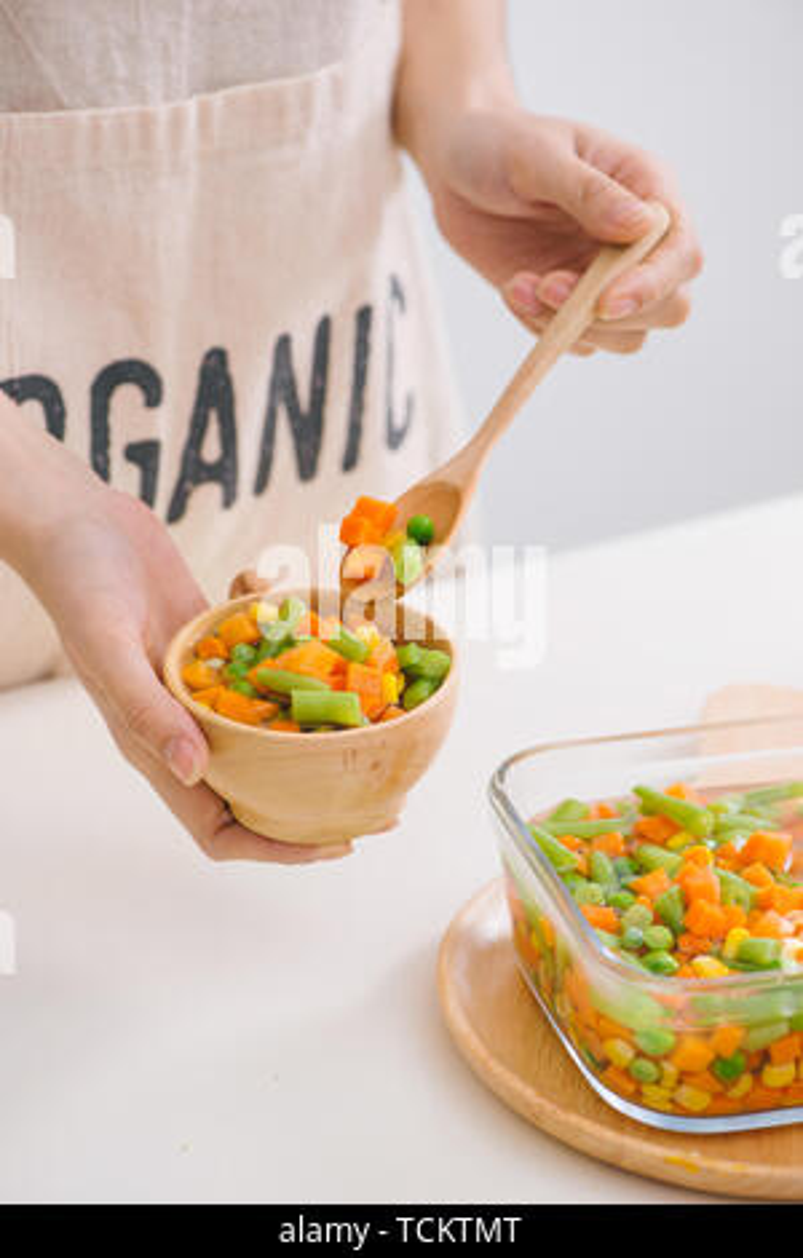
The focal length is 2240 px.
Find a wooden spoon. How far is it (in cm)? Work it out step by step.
Location: (507, 408)
Edges: (360, 600), (662, 207)
Apparent span = √((662 - 360)² + (600 - 207)²) = 496 px
Physical span ≈ 18.5 cm
Depth = focal length · physical span / apparent span = 2240 · 18.5 / 496 = 83.5 cm
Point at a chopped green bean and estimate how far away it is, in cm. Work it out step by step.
Location: (678, 812)
Edges: (635, 790), (713, 825)
Apparent span = √((713 - 635)² + (825 - 790)²) = 85 px
Physical span ≈ 2.9 cm
Depth = focal length · physical span / apparent span = 2240 · 2.9 / 85 = 76.4 cm
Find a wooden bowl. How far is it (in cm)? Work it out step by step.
Location: (317, 761)
Edges: (207, 737), (429, 764)
Apparent span = √((429 - 207)² + (764 - 737)²) = 224 px
Physical span ≈ 7.3 cm
Depth = focal length · physical span / apparent span = 2240 · 7.3 / 224 = 73.0 cm
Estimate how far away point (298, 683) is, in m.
0.743
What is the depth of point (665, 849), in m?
0.773
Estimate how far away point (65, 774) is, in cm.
90.7
